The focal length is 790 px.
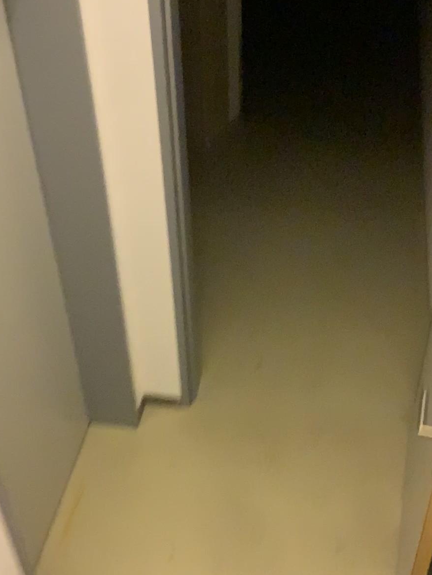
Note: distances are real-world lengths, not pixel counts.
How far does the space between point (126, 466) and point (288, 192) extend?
80.0 inches

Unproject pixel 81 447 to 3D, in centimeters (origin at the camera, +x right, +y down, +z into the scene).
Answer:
(-53, 63, 311)

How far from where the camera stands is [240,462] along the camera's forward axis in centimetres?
304

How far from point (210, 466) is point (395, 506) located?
708 millimetres

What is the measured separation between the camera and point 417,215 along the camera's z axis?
4248 millimetres

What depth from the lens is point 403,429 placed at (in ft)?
10.2

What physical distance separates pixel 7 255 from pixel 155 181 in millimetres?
573

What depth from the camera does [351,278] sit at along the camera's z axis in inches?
152

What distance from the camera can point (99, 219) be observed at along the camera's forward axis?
2538 millimetres

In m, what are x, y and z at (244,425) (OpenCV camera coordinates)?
(0.11, 0.56, 3.18)

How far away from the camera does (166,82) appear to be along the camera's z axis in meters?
2.44

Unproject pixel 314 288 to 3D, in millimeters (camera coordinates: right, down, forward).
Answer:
(476, 7, 3813)

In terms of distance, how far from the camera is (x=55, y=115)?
2309mm

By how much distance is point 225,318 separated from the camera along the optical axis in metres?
3.67

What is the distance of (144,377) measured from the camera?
3.11 meters
